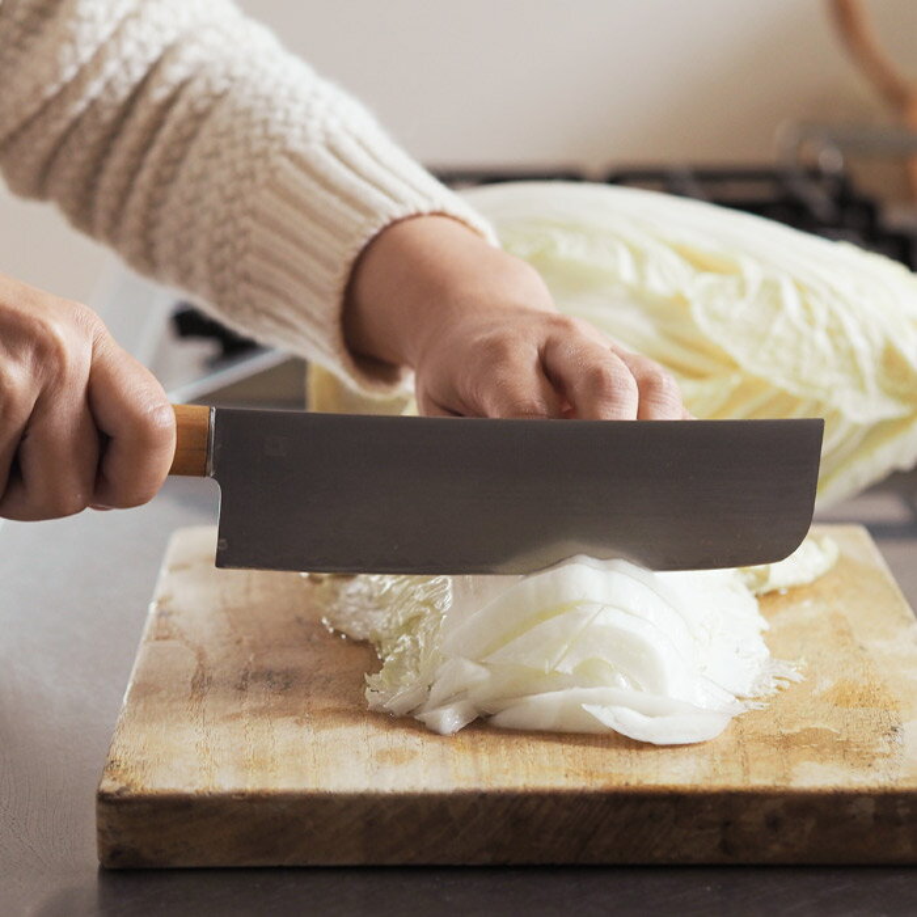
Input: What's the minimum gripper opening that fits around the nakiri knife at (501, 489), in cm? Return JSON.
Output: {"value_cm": 4}
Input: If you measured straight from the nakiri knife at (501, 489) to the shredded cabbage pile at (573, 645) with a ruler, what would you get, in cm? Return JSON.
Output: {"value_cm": 5}
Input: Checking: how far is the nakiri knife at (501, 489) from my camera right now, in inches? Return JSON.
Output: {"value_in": 24}
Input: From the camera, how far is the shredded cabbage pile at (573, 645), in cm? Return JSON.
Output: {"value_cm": 58}
